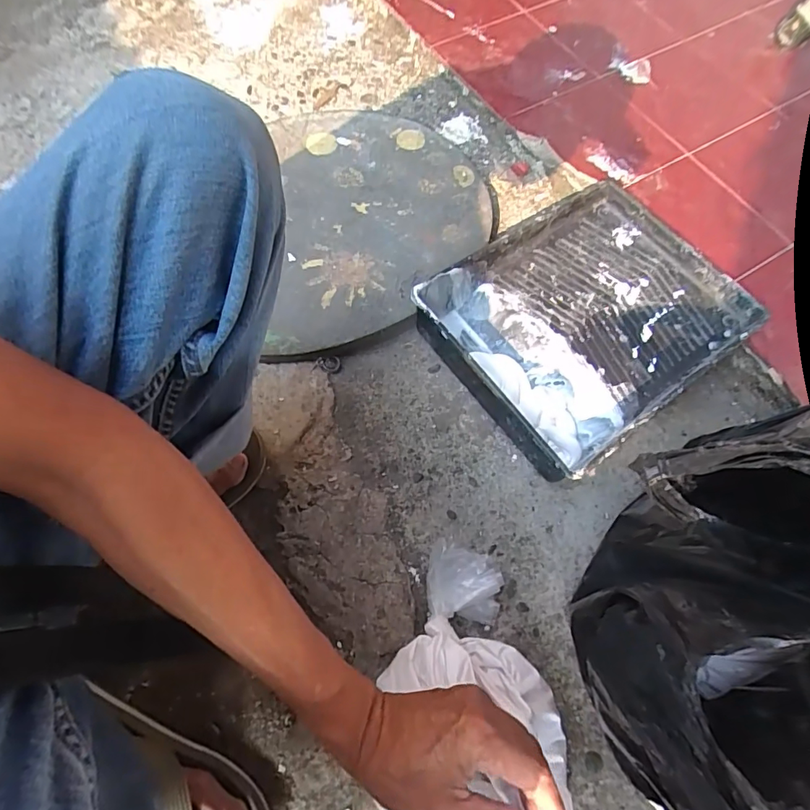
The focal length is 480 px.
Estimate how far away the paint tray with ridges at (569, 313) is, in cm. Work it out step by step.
Edge pixels: (481, 406), (679, 236)
Physical size ≈ 32.6 cm
Apparent size = √((679 − 481)² + (406 − 236)²) = 261 px
Depth = focal length × physical size ÷ apparent size = 480 × 32.6 ÷ 261 = 60.0 cm
